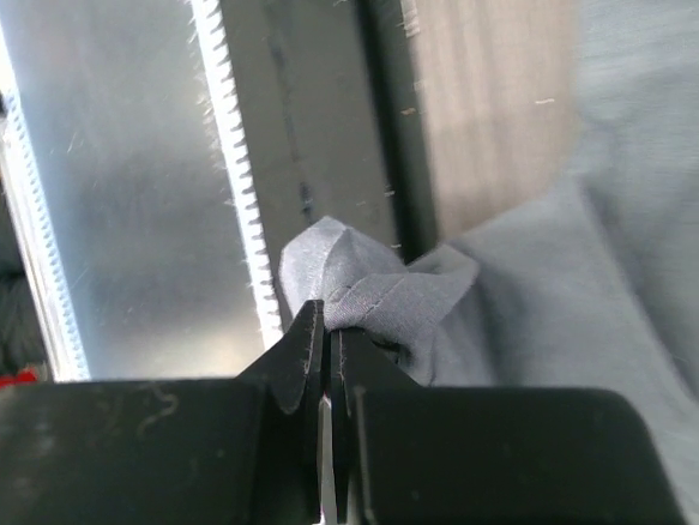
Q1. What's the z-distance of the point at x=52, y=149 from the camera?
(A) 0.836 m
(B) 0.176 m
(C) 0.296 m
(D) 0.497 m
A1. (D) 0.497 m

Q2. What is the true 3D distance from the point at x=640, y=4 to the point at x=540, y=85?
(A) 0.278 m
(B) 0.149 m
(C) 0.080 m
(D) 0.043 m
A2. (D) 0.043 m

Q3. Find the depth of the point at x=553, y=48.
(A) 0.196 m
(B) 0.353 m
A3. (A) 0.196 m

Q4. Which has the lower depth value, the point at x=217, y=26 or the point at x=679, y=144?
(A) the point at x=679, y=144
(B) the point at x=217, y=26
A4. (A) the point at x=679, y=144

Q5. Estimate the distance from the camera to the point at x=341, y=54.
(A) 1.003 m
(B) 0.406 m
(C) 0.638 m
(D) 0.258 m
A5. (D) 0.258 m

